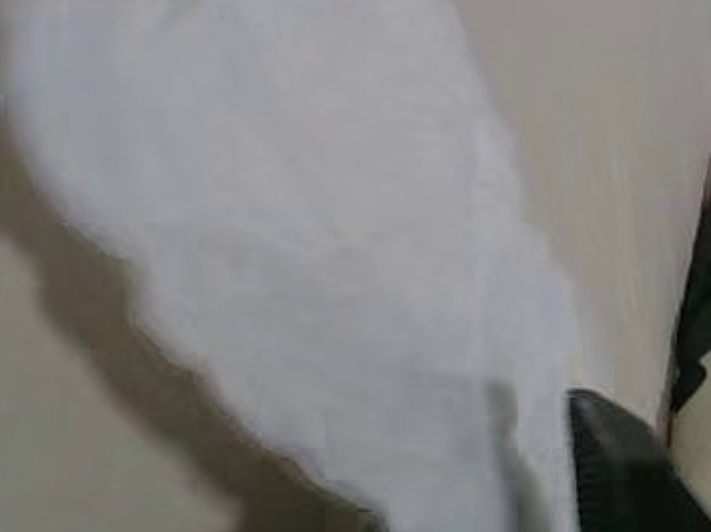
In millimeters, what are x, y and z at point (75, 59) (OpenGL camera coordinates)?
(-29, 22, -91)

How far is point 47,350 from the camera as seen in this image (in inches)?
3.26

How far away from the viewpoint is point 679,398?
0.257 m

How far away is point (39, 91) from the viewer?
0.087 meters

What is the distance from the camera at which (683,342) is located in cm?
27.8

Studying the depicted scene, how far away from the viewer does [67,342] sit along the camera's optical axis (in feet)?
0.273

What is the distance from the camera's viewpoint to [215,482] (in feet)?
0.279

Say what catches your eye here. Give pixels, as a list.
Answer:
- tissue (316, 280)

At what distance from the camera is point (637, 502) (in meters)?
0.076

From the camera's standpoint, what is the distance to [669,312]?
0.920ft
